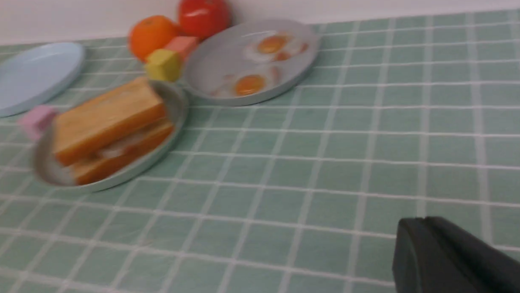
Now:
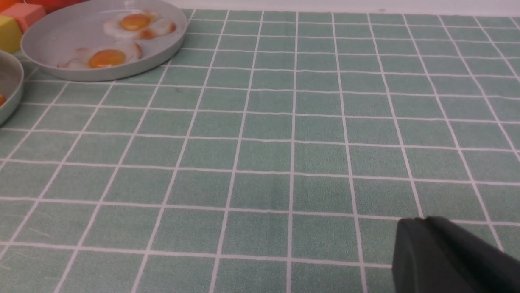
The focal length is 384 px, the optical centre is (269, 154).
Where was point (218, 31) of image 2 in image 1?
[347, 45]
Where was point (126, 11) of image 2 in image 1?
[263, 33]
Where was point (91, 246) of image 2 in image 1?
[245, 258]
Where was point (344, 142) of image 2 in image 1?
[482, 165]
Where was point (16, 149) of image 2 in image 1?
[184, 169]
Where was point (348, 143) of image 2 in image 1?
[487, 167]
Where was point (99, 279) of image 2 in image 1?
[253, 288]
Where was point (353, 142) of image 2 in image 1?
[493, 166]
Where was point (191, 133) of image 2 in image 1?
[323, 155]
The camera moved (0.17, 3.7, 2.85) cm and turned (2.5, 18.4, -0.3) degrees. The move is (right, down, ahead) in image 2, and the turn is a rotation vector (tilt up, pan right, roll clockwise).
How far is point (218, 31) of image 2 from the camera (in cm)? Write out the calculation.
Match in image 1: (347, 45)
Lens distortion: small
Without the rotation = (347, 45) rotated by (-2.5, -18.4, 0.3) degrees = (223, 64)
Parallax in y = 64 − 31 = 33 px
Pixels from centre = 64 − 154 = -90 px
Depth = (focal length × move down − pixels from centre × move ahead) ÷ parallax = (384 × 3.7 − (-90) × 2.85) ÷ 33 = (1420.8 − (-256.5)) ÷ 33 = 1677.3 ÷ 33 = 50.8 cm
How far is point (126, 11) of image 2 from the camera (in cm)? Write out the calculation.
Match in image 1: (263, 33)
Lens distortion: small
Without the rotation = (263, 33) rotated by (-2.5, -18.4, 0.3) degrees = (136, 44)
Parallax in y = 44 − 11 = 33 px
Pixels from centre = 44 − 154 = -110 px
Depth = (focal length × move down − pixels from centre × move ahead) ÷ parallax = (384 × 3.7 − (-110) × 2.85) ÷ 33 = (1420.8 − (-313.5)) ÷ 33 = 1734.3 ÷ 33 = 52.6 cm
